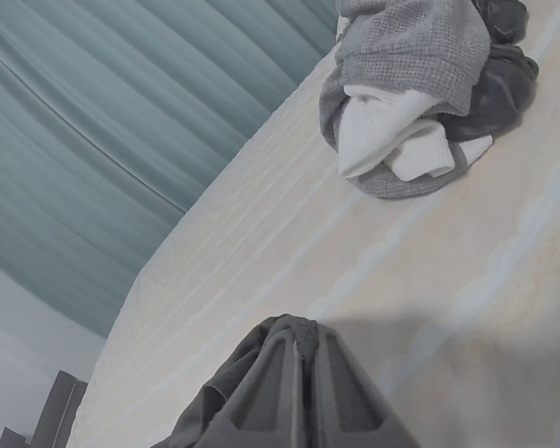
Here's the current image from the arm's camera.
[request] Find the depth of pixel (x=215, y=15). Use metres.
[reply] Approx. 1.053 m.
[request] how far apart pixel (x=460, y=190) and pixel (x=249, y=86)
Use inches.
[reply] Approx. 52.4 in.
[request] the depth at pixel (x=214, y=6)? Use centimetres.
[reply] Approx. 102.6 cm.
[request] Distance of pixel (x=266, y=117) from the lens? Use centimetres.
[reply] Approx. 134.0 cm.
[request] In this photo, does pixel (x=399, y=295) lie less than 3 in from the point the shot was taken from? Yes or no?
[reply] No.
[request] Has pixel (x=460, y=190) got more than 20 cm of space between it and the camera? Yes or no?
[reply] No.
